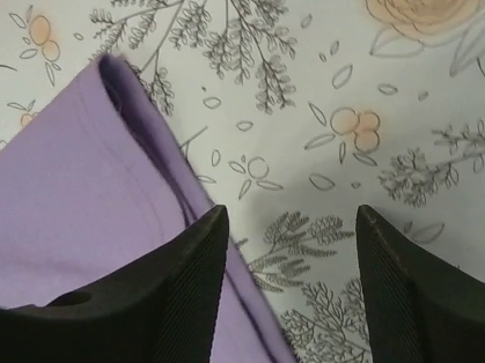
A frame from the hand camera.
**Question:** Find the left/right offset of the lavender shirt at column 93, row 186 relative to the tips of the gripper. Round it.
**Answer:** left 9 cm

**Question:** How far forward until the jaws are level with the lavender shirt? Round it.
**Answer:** 3 cm

